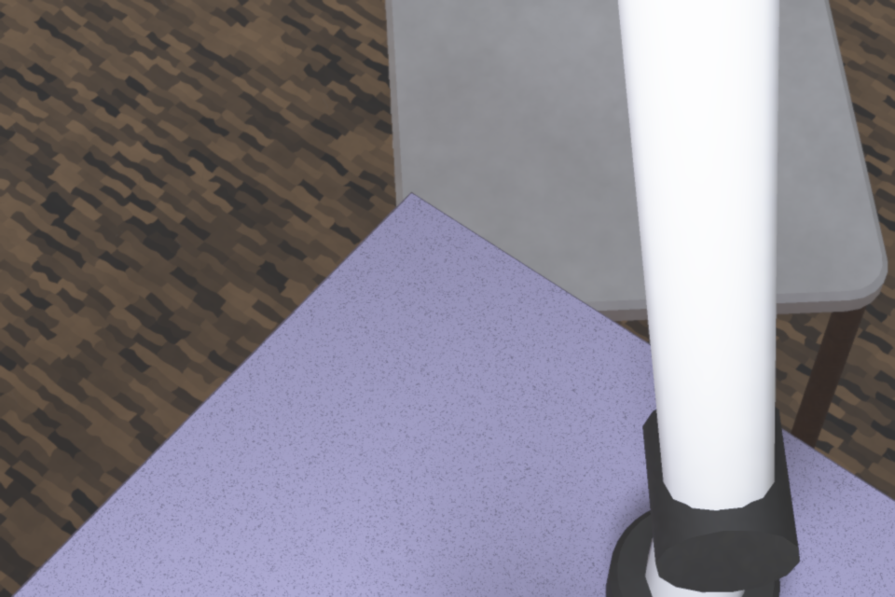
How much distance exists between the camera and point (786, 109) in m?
1.783

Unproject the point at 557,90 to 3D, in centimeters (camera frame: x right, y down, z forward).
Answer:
(10.5, -19.9, 179.3)

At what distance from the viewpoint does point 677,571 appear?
0.924 meters

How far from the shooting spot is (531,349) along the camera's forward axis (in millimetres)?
1138

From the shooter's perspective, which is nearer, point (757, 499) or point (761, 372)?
point (761, 372)

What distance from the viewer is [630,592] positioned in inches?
39.86

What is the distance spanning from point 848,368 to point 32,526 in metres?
0.937

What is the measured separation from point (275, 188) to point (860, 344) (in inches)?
28.50

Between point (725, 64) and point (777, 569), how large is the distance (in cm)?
37.5

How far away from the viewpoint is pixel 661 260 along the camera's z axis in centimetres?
73.4

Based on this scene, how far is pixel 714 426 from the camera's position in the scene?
0.827 m

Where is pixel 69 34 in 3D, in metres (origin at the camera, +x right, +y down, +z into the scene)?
(-0.489, -0.340, 2.427)

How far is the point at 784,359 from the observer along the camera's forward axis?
2.171 meters

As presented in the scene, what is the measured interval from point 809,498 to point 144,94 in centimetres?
146.7

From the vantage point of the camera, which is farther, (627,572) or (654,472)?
(627,572)

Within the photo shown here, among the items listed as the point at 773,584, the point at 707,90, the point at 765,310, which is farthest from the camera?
the point at 773,584

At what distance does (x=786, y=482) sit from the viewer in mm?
922

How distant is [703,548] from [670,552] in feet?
0.052

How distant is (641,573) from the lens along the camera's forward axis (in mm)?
1019

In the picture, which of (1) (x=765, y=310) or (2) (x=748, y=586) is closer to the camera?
(1) (x=765, y=310)

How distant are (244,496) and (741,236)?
457mm

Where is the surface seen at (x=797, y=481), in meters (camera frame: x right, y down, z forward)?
(0.203, 0.106, 1.091)

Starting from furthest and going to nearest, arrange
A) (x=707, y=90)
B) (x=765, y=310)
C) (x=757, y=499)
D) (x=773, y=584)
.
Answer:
(x=773, y=584) > (x=757, y=499) > (x=765, y=310) > (x=707, y=90)
